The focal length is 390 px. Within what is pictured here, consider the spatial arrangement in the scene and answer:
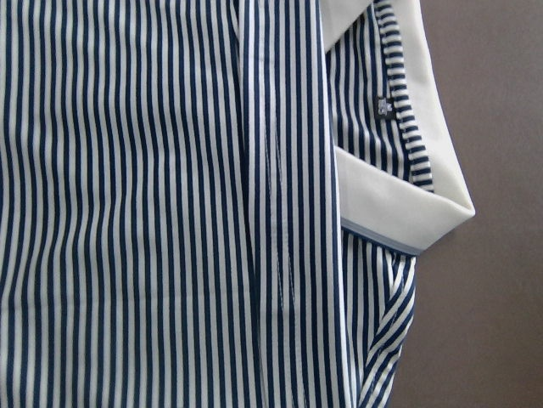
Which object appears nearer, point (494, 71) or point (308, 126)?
point (308, 126)

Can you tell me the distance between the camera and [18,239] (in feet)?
0.696

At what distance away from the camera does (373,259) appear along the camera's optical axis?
21.8 cm

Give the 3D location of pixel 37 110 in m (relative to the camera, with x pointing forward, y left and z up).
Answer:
(0.221, 0.133, 0.052)

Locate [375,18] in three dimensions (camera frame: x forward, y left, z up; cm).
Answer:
(24.0, -6.3, 11.3)

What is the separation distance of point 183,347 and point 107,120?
132 mm

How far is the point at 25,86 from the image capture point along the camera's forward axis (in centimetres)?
22.3

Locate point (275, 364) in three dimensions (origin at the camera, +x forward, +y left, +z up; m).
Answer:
(0.209, -0.001, -0.086)

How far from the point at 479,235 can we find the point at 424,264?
0.127 ft

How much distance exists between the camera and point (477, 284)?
23.0 cm

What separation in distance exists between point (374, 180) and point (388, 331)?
84 mm

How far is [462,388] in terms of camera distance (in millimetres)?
220

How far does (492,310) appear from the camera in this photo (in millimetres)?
228

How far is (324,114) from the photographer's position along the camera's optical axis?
221 millimetres

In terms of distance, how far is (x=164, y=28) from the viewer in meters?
0.231

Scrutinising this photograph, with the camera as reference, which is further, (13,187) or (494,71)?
(494,71)

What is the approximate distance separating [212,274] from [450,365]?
14.3cm

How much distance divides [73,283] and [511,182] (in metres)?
0.260

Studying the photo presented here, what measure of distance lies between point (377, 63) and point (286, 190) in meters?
0.097

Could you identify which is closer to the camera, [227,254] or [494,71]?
[227,254]

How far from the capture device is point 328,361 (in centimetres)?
20.8
